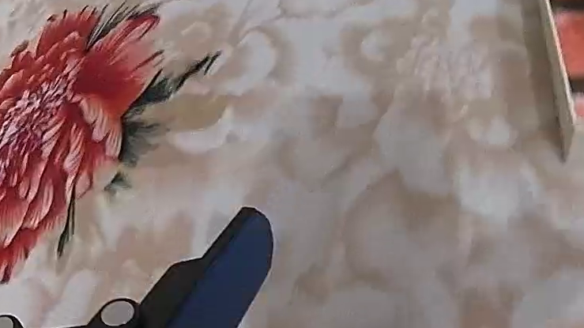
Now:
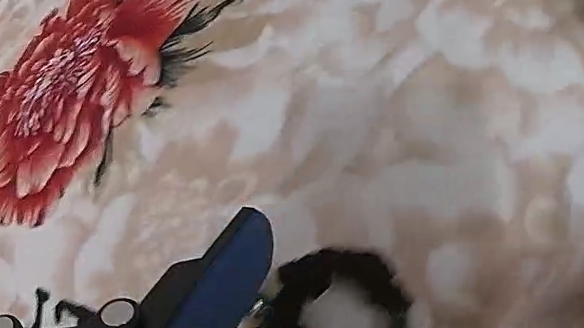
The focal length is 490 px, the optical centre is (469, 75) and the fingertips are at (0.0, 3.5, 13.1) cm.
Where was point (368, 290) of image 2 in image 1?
out of view
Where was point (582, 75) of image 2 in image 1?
[538, 203]
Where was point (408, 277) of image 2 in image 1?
out of view
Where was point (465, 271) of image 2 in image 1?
out of view
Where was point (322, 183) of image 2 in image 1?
[275, 295]
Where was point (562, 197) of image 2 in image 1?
out of view
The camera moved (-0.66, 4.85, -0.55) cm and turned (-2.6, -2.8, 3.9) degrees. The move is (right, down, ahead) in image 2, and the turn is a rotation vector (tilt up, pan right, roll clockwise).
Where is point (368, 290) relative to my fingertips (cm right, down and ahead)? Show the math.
Match in image 1: out of view, so can't triangulate
Depth by eye ≈ 17.5 cm
Right of the camera ≈ -3.9 cm
Down from the camera ≈ 8.4 cm
From the fingertips = (right, down, depth) - fingertips = (-3.9, 8.4, 17.5) - (0.0, 3.5, 13.1) = (-3.9, 4.9, 4.4) cm
Between the fingers? no
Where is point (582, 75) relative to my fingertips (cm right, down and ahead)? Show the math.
Match in image 1: (538, 203)
Lens distortion: small
With the camera's turn undone = (538, 203) rotated by (2.6, 2.8, -3.9) degrees = (570, 175)
Shift in y = 175 - 75 = 100 px
Pixels from centre = 175 - 75 = 100 px
Depth = (focal length * move down - pixels from centre * move ahead) / shift = (490 * 4.85 - 100 * (-0.55)) / 100 = (2376.5 - (-55)) / 100 = 2431.5 / 100 = 24.3 cm
Right of the camera ≈ 5.8 cm
Down from the camera ≈ 0.0 cm
From the fingertips = (right, down, depth) - fingertips = (5.8, 0.0, 24.3) - (0.0, 3.5, 13.1) = (5.8, -3.5, 11.2) cm
Between the fingers? no
